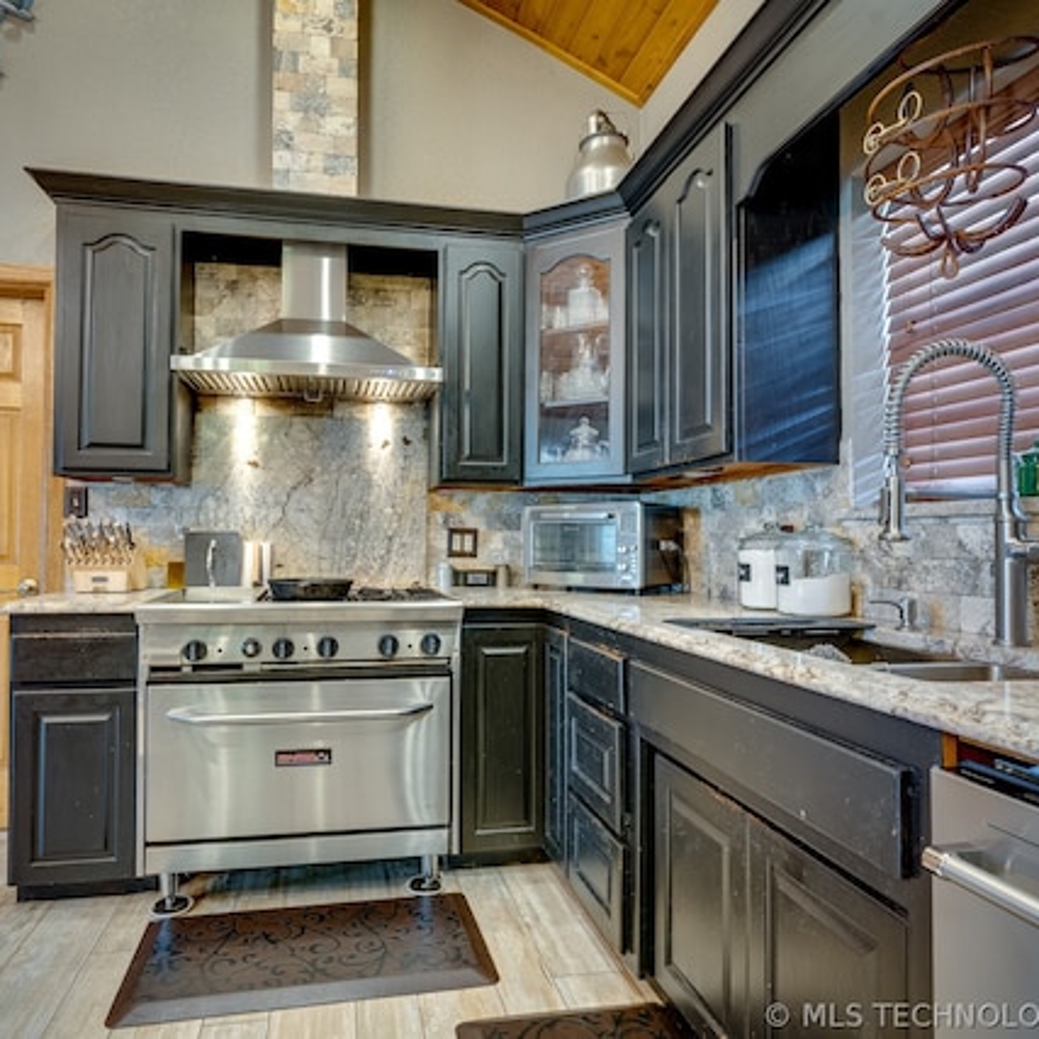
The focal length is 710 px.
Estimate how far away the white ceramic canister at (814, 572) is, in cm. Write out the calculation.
Edge pixels: (814, 527), (814, 617)
True span ≈ 25.0 cm
Span in the image = 617 - 527 = 90 px
Depth = focal length · true span / span in the image = 710 · 25.0 / 90 = 197.2 cm
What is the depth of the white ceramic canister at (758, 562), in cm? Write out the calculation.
Edge pixels: (766, 523), (755, 610)
True span ≈ 26.3 cm
Span in the image = √((766 - 755)² + (610 - 523)²) = 88 px
Depth = focal length · true span / span in the image = 710 · 26.3 / 88 = 212.2 cm
